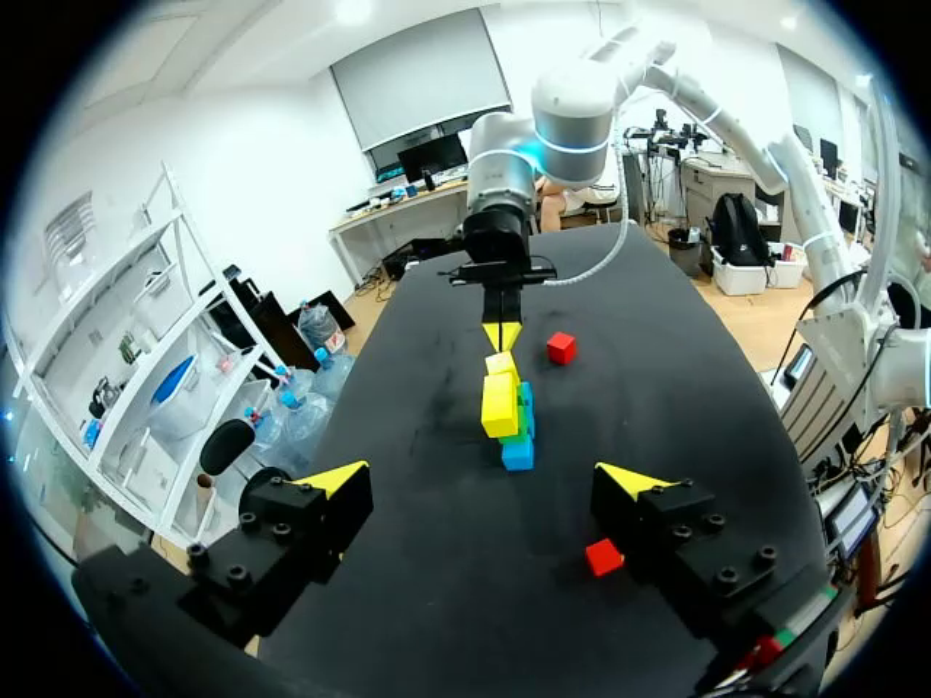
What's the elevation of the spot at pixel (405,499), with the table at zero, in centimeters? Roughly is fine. 0
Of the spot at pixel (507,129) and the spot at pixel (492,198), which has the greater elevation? spot at pixel (507,129)
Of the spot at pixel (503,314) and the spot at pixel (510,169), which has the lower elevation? spot at pixel (503,314)
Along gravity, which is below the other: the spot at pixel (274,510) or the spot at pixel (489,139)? spot at pixel (274,510)
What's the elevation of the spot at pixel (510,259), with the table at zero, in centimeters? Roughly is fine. 16
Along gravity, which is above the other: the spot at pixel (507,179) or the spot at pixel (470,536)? spot at pixel (507,179)
